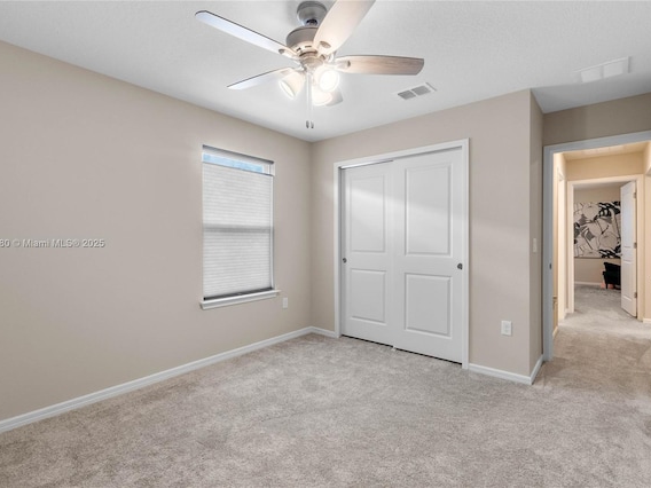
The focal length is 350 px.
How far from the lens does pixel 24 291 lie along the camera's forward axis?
2.34m

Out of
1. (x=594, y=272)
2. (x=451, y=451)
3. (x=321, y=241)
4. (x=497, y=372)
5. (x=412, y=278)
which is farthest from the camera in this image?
(x=594, y=272)

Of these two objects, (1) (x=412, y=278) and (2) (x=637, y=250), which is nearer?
(1) (x=412, y=278)

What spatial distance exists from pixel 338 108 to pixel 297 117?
49 centimetres

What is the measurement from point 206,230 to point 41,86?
1.62 m

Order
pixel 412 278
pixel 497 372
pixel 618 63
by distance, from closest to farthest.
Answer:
pixel 618 63 → pixel 497 372 → pixel 412 278

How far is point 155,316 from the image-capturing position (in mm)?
3042

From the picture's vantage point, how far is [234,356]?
3.64 m

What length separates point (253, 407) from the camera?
2.58m

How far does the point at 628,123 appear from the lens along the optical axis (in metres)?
3.09

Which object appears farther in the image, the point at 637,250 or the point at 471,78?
the point at 637,250

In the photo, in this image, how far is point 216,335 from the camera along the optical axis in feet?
11.5

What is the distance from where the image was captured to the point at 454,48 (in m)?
2.33

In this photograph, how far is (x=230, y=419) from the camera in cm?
241

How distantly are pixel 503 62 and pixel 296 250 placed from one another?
112 inches

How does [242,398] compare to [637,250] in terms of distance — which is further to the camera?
[637,250]

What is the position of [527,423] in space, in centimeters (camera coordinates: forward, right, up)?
(235, 134, -119)

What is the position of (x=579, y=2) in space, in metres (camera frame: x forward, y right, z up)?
(1.88, 1.34, 1.28)

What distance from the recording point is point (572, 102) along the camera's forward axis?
3231mm

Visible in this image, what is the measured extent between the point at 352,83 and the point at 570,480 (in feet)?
9.51

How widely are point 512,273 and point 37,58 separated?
3.95m

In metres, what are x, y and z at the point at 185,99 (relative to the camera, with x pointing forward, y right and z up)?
(3.19, -1.27, 1.31)

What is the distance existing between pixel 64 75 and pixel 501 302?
3884 mm
